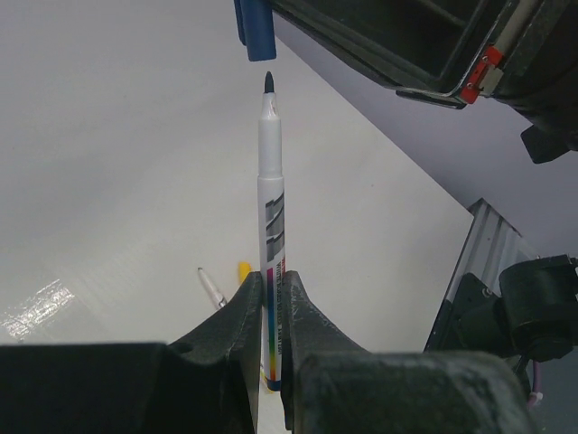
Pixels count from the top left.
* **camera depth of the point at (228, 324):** 8.9 cm
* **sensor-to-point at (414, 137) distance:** 64.6 cm
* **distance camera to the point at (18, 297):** 26.0 cm
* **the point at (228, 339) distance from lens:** 7.9 cm
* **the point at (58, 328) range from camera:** 26.1 cm
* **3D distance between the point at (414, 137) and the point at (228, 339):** 64.1 cm
